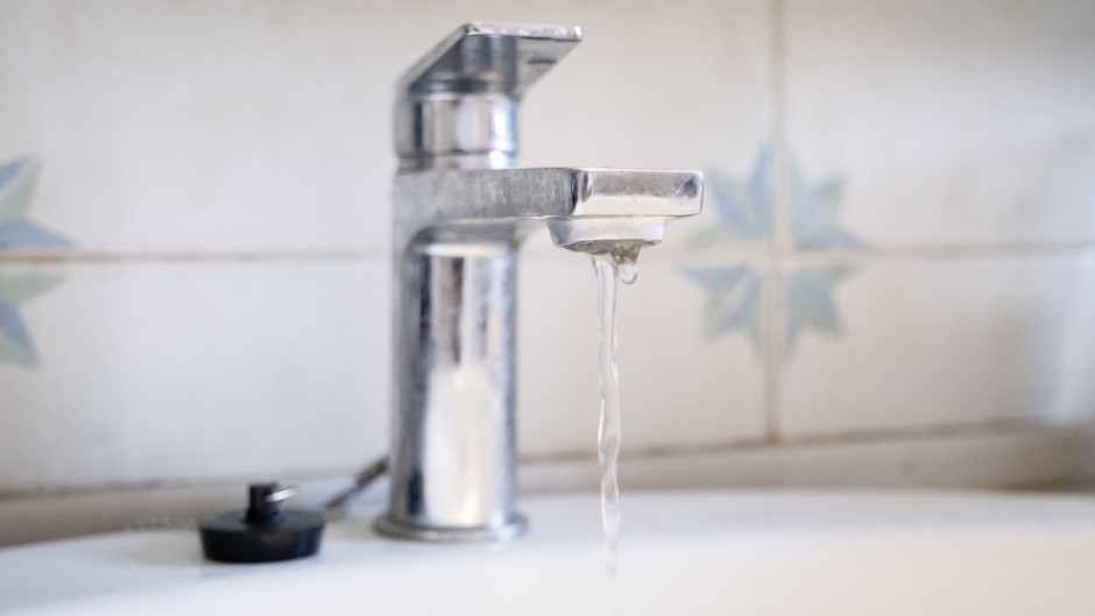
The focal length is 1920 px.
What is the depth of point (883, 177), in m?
0.816
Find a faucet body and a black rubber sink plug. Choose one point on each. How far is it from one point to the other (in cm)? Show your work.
Faucet body: pixel (482, 269), depth: about 64.9 cm
Black rubber sink plug: pixel (262, 529), depth: about 62.1 cm
Gap across the image: about 11.0 cm
Depth gap = 64.9 - 62.1 = 2.8 cm
Distance = sqrt(gap across the image^2 + depth gap^2) = sqrt(11.0^2 + 2.8^2) = 11.4 cm
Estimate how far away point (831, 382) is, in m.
0.810
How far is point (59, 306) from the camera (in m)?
0.673
